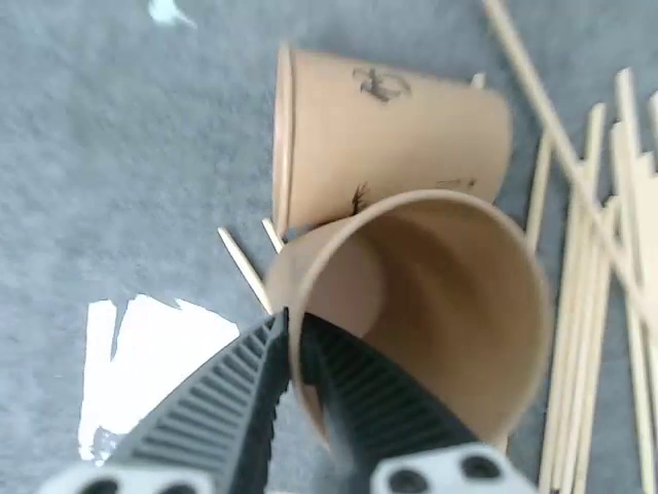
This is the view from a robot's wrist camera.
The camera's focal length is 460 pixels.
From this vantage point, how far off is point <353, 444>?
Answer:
About 0.081 meters from the camera.
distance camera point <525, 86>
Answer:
0.226 meters or so.
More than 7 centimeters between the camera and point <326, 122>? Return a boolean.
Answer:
true
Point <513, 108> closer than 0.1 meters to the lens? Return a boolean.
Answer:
false
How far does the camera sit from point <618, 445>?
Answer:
Roughly 0.248 meters from the viewpoint.
